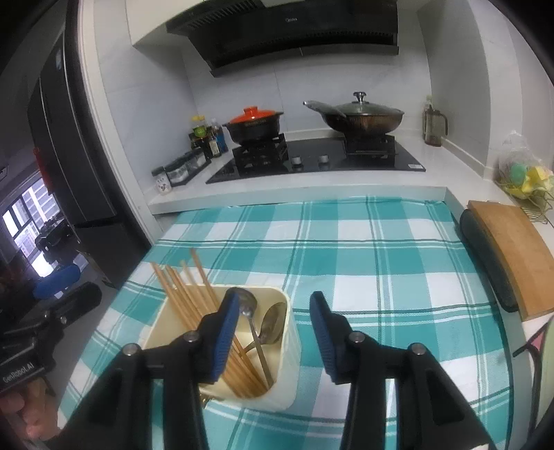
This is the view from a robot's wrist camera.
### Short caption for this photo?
Robot gripper over a kitchen table

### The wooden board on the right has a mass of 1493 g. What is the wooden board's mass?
1493 g

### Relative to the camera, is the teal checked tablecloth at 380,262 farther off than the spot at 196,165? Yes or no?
no

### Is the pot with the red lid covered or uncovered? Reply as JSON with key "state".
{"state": "covered"}

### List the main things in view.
chopsticks, spoons, white container, checked tablecloth, pots, stove, range hood, wooden board

